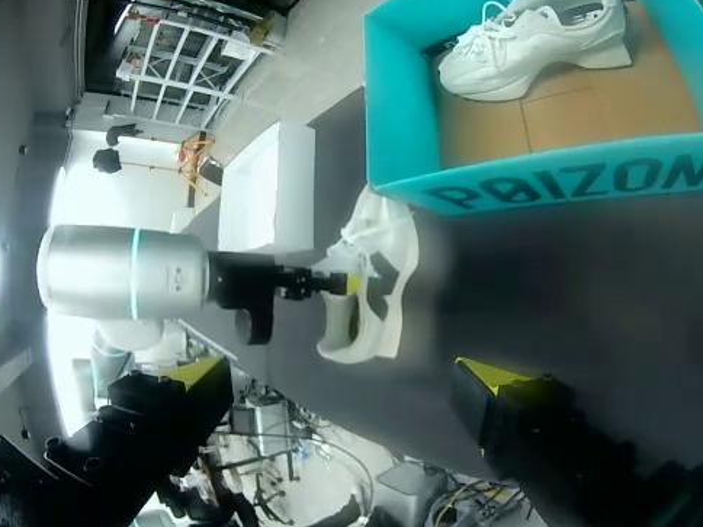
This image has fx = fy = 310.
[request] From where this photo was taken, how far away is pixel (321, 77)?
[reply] Roughly 205.8 centimeters.
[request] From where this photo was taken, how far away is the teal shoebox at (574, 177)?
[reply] Roughly 21.1 centimeters.
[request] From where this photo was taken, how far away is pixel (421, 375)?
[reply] Roughly 44.7 centimeters.
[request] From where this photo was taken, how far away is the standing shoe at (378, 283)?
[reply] Roughly 44.9 centimeters.
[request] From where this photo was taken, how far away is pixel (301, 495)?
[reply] Roughly 210.3 centimeters.
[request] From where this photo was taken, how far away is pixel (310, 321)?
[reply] Roughly 67.2 centimeters.
